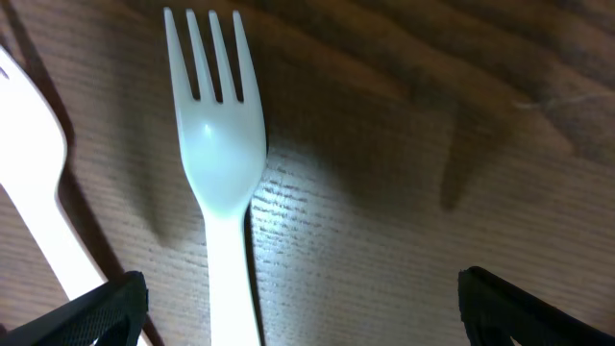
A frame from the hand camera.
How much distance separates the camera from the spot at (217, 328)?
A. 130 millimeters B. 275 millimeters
A.
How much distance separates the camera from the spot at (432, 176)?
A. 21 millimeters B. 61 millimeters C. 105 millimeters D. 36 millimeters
C.
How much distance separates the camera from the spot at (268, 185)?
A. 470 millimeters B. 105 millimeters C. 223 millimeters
B.
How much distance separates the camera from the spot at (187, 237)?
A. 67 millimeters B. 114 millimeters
B.
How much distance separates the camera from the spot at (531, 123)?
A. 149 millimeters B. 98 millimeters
B.
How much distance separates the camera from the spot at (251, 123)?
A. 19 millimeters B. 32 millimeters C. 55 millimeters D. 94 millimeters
D.
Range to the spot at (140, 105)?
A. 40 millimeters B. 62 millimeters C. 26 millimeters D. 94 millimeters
D.
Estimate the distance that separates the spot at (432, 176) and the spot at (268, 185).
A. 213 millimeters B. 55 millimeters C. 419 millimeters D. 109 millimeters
B.
